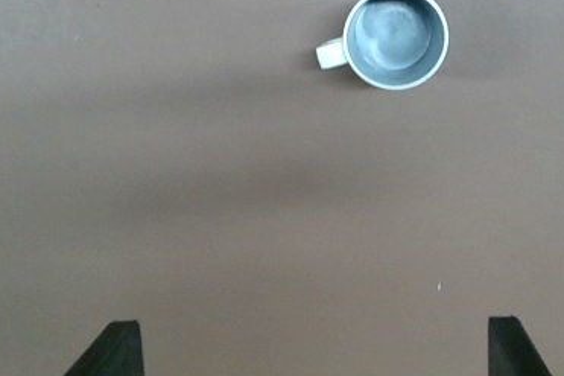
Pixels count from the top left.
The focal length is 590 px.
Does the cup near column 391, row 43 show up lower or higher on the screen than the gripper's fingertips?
higher
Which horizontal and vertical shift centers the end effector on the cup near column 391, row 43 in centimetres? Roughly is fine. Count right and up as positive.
5, 8
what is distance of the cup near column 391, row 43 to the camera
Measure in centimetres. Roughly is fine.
56
